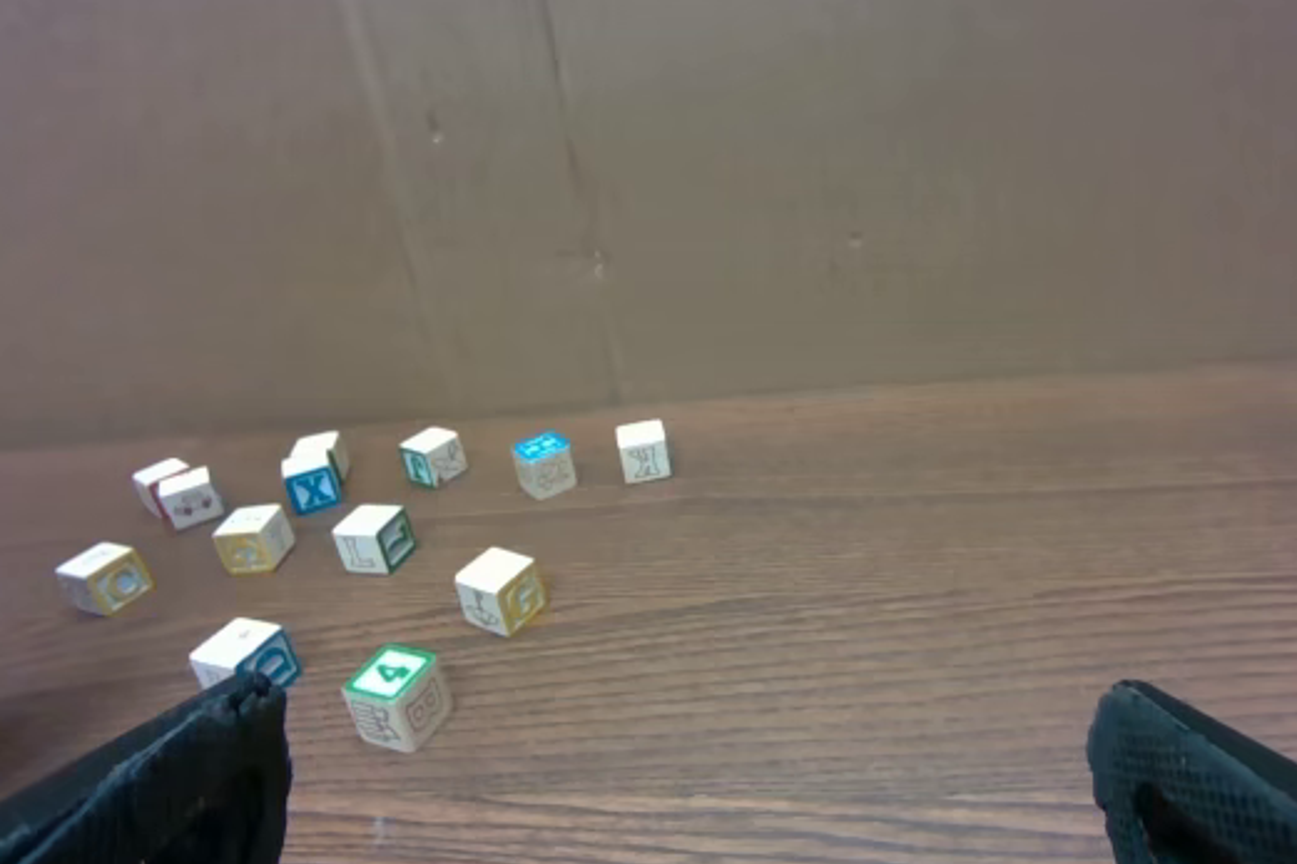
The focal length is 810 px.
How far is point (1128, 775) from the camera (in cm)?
8.8
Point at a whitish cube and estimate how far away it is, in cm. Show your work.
Position in the image: (103, 576)
Edges: (88, 552), (121, 607)
Size in pixels = √((121 − 88)² + (607 − 552)²) = 64 px
Actual size ≈ 3.8 cm
Depth = focal length × actual size ÷ size in pixels = 810 × 3.8 ÷ 64 = 48.1 cm
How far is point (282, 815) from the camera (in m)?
0.09
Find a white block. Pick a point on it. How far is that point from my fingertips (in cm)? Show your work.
Where the fingertips would meet: at (705, 721), depth ≈ 9.5 cm
White block: at (501, 588), depth ≈ 39.5 cm
Forward = object depth − fingertip depth = 39.5 − 9.5 = 30.0 cm
Right of the fingertips ≈ -10.0 cm
Down from the fingertips ≈ 4.5 cm
Straight-line distance = √(forward² + right² + down²) = √(30.0² + (-10.0)² + 4.5²) = 31.9 cm
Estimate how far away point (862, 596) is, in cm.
39.9
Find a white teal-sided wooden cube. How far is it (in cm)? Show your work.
Position in the image: (397, 690)
Edges: (361, 737), (437, 661)
Size in pixels = √((437 − 361)² + (737 − 661)²) = 107 px
Actual size ≈ 4.6 cm
Depth = focal length × actual size ÷ size in pixels = 810 × 4.6 ÷ 107 = 34.8 cm
